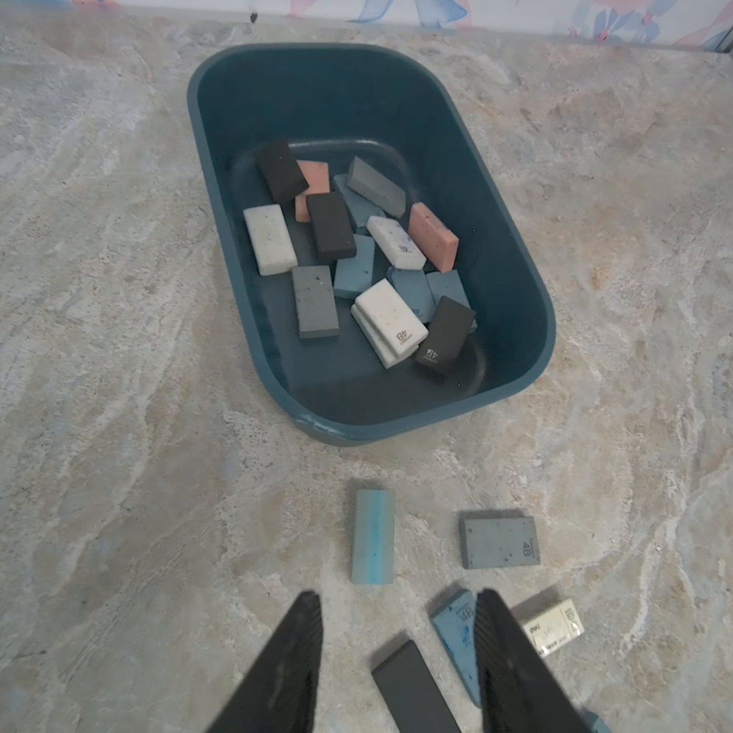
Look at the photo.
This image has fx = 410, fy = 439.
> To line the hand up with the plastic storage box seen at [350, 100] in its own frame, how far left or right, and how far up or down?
Left 3.7 cm and up 11.8 cm.
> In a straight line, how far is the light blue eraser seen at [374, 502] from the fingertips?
13.0 cm.
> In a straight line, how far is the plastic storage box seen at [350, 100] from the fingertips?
31.5 cm.
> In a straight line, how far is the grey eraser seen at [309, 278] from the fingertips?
20.7 cm.
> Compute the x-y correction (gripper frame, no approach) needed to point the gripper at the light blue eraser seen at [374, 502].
Left 1.4 cm and down 7.2 cm.
